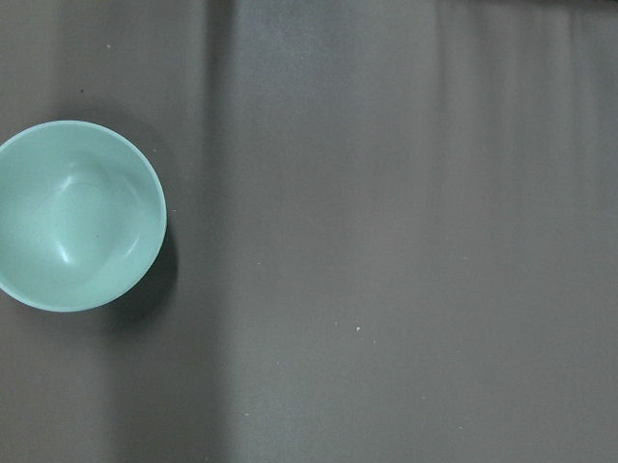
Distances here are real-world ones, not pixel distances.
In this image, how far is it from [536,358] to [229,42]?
1.244 ft

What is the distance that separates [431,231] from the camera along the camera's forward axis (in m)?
0.385

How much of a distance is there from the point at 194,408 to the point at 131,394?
2.04 inches

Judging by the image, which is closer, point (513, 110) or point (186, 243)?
point (186, 243)

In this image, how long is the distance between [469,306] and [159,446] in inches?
11.13

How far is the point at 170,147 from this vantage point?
0.374 meters

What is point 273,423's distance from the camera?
36.9cm

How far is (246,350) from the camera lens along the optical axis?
370 mm

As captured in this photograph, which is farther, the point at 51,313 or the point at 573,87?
the point at 573,87

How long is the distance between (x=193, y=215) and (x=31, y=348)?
0.550ft

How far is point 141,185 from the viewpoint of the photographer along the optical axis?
346mm

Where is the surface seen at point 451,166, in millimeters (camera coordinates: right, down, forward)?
(123, -56, 389)

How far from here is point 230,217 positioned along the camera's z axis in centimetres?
37.4

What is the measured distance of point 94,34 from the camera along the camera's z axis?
0.374 meters

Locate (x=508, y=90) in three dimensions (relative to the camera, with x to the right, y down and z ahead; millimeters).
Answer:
(175, -124, 395)

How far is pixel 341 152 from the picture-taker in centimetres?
38.3

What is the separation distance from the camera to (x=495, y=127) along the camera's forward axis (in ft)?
1.289

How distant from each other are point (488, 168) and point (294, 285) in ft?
0.649

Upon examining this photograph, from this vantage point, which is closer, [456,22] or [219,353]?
[219,353]

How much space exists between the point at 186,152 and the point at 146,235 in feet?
0.254

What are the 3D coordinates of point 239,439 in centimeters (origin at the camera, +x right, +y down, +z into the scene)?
(-5.8, 17.2, 36.7)
